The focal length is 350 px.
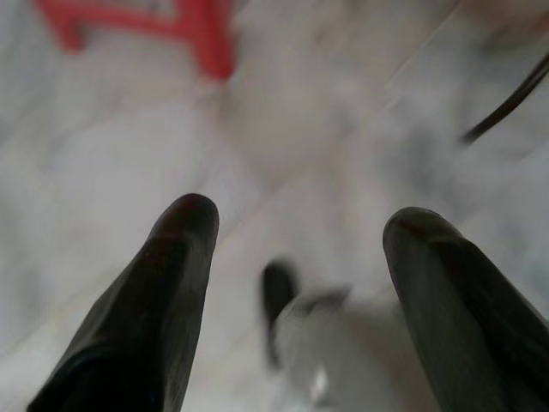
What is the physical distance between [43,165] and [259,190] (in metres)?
0.41

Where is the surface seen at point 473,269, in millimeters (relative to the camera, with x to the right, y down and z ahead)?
(38, 13, 67)

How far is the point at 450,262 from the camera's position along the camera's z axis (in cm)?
7.1

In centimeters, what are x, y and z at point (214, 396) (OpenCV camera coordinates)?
(-10.7, 33.4, 60.4)

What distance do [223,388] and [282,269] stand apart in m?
0.23

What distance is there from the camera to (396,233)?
0.10m

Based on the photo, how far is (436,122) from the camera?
750mm

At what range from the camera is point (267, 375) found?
61.2cm

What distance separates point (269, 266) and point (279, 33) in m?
0.49

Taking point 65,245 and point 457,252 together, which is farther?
point 65,245

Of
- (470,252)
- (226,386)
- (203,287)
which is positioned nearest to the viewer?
(470,252)

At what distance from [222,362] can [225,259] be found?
0.18 meters

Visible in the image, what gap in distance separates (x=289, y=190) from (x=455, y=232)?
57.4cm

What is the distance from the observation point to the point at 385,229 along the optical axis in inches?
4.17

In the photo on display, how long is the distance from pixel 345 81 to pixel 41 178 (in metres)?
0.63

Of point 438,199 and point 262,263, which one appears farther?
point 438,199

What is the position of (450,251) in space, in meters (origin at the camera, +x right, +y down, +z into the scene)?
(0.037, 0.010, 0.073)

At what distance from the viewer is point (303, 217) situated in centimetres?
64.9

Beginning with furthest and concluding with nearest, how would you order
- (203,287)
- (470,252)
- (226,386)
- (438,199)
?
(438,199)
(226,386)
(203,287)
(470,252)

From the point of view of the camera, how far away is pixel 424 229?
0.09 meters

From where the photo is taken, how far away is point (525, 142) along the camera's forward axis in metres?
0.77

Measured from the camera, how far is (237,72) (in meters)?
0.70

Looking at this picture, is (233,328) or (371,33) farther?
(371,33)
